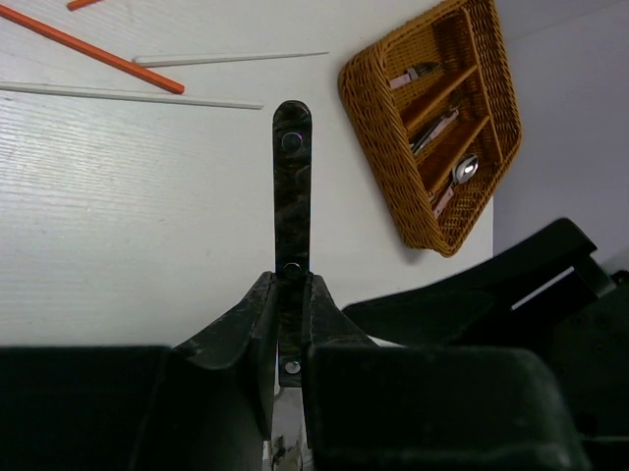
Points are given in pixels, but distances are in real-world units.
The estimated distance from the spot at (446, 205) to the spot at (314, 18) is 33.1 centimeters.
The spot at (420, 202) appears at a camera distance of 47.9 centimeters.
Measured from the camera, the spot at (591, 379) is 15.7 centimeters away.
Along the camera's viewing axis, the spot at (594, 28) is 73.2 centimeters out.
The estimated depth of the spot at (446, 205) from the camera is 59.5 centimeters.
